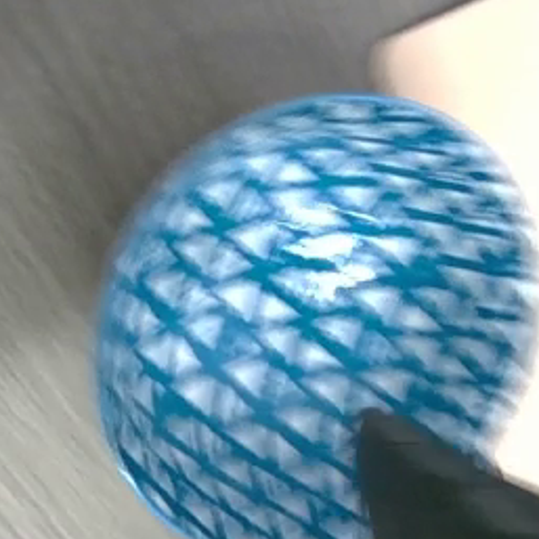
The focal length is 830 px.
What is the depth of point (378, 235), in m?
0.185
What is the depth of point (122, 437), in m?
0.191
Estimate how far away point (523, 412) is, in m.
0.291
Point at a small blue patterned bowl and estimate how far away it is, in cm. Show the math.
Location: (330, 263)
Edges: (119, 458), (510, 180)
Size in pixels = √((510 − 119)² + (458 − 180)²) = 480 px
Real size ≈ 11.3 cm
Depth = focal length × real size ÷ size in pixels = 830 × 11.3 ÷ 480 = 19.5 cm
